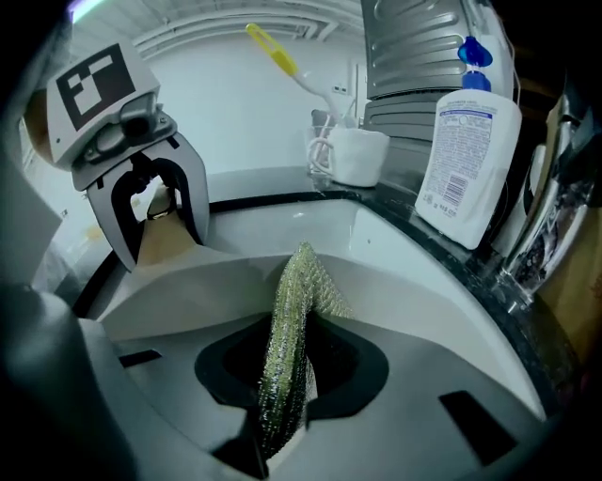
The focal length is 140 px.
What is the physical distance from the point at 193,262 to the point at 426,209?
0.228 m

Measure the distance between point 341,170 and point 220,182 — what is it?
0.762 feet

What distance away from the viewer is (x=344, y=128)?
0.585 feet

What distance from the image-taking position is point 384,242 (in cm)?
16.5

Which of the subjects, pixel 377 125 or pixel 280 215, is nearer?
pixel 280 215

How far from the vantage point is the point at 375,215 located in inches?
6.99

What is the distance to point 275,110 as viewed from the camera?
4.556ft

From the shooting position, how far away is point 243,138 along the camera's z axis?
1.477m

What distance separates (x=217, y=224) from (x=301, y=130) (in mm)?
2031

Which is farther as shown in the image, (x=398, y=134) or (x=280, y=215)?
(x=398, y=134)

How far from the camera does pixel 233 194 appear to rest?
18.2 cm

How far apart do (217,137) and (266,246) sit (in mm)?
1986

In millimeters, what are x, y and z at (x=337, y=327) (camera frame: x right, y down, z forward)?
(23, 52, 76)

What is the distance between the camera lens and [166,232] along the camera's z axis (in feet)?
0.317

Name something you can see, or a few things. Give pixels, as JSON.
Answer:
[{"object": "green mesh scrubber", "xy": [296, 291]}, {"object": "handle", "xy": [164, 242]}]

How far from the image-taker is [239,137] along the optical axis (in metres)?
1.458

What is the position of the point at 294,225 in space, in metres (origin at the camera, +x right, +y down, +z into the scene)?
(-0.007, -0.021, 0.204)

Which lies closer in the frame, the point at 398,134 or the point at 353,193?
the point at 353,193
